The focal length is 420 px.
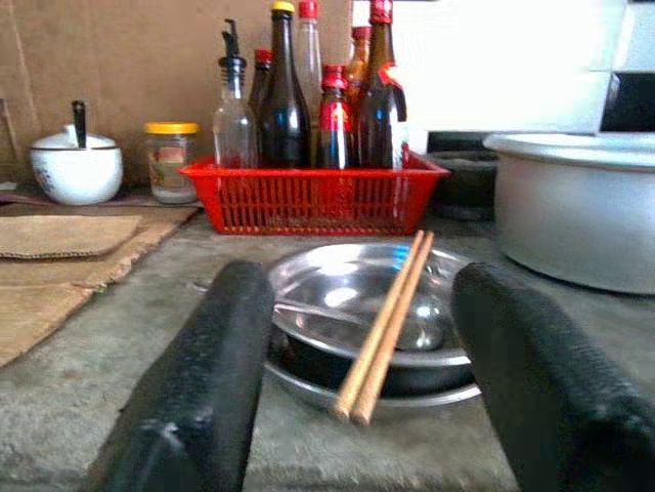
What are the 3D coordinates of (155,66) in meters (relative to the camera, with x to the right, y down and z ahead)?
(-0.277, -0.282, 0.665)

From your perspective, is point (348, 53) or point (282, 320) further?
point (348, 53)

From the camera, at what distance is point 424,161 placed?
1.843ft

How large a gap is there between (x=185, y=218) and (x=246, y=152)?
0.460 ft

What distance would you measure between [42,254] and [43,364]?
0.191 m

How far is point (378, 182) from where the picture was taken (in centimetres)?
48.4

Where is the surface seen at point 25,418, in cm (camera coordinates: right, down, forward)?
(-15.5, 9.0, 21.4)

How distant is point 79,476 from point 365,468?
0.127m

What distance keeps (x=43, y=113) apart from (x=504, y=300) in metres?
0.828

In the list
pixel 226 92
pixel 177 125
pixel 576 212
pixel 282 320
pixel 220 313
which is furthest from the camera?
pixel 177 125

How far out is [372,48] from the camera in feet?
1.637

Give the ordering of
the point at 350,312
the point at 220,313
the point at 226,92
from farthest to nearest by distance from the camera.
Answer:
1. the point at 226,92
2. the point at 350,312
3. the point at 220,313

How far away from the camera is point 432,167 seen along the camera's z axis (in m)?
0.520

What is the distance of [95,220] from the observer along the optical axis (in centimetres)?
51.2

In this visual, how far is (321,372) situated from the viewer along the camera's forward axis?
213 millimetres

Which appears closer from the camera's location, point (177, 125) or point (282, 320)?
point (282, 320)

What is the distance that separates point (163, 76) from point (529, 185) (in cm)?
57.5

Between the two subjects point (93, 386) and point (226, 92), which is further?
point (226, 92)

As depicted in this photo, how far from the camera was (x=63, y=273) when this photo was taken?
14.89 inches

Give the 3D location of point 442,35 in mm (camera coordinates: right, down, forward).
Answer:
(183, -330, 664)

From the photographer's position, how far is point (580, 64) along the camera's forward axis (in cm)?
67.6

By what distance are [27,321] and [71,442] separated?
0.448 ft

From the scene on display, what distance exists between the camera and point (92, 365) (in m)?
0.257
